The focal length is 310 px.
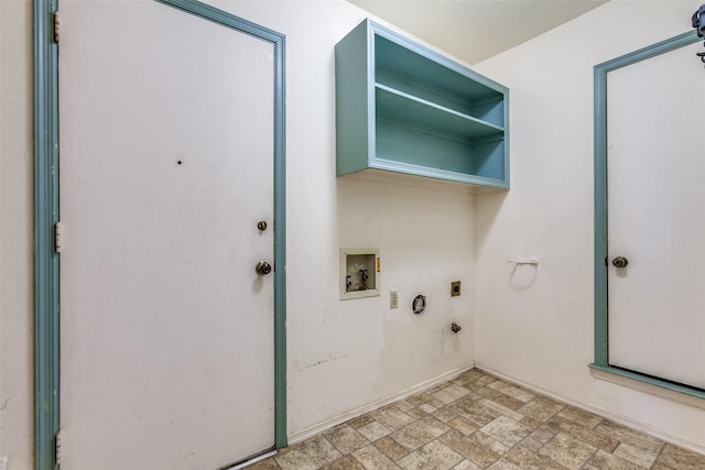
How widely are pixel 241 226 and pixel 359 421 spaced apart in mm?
1314

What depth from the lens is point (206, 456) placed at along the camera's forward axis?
1399 millimetres

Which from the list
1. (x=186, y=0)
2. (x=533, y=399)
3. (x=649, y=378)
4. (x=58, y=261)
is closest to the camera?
(x=58, y=261)

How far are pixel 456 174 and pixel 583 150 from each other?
80 centimetres

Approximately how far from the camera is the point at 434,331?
2.28m

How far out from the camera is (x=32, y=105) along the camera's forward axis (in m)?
1.07

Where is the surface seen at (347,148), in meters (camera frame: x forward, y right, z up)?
(1.69, -0.03, 0.47)

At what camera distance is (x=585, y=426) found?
5.81 feet

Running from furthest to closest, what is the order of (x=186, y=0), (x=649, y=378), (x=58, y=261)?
(x=649, y=378) → (x=186, y=0) → (x=58, y=261)

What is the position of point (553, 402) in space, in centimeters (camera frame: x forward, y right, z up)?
(204, 131, -109)

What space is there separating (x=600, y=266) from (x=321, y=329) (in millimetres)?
1708

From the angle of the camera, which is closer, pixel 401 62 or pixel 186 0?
pixel 186 0

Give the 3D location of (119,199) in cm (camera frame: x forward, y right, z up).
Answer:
(121, -90, 14)

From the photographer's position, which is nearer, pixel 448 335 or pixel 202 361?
pixel 202 361

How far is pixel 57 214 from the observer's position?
111cm

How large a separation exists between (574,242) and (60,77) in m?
2.69

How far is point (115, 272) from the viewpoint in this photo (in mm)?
1205

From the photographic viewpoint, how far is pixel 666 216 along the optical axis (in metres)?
1.65

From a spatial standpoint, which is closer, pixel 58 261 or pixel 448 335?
pixel 58 261

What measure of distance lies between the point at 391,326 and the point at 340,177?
3.32 feet

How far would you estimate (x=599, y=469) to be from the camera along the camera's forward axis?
56.6 inches

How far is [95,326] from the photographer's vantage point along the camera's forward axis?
1.17 metres

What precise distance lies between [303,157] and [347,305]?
2.88ft
